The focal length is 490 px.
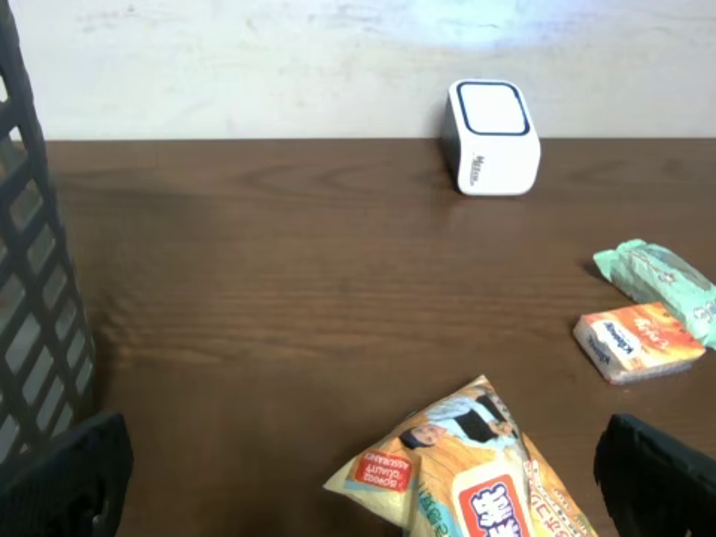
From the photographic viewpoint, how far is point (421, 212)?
0.50m

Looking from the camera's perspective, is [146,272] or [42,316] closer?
[42,316]

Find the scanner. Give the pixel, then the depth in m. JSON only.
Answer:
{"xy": [492, 134], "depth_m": 0.492}

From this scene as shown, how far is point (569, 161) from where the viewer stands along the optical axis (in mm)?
601

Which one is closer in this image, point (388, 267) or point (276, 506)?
point (276, 506)

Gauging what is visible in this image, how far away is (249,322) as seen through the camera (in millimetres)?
372

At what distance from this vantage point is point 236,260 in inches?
16.67

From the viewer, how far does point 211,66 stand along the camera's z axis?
0.53 m

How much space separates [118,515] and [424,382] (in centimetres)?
26.7

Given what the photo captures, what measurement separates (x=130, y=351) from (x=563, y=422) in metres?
0.30

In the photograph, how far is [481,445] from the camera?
0.25 meters

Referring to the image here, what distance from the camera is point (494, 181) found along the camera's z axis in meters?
0.51

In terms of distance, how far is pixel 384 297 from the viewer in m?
0.40

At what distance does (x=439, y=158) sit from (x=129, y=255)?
36.0 cm

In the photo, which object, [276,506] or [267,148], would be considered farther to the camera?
[267,148]

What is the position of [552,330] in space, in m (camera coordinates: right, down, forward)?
(0.157, 0.050, 0.388)

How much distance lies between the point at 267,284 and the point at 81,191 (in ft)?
0.77

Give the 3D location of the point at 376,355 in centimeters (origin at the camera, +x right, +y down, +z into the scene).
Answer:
(1.4, 6.4, 35.7)
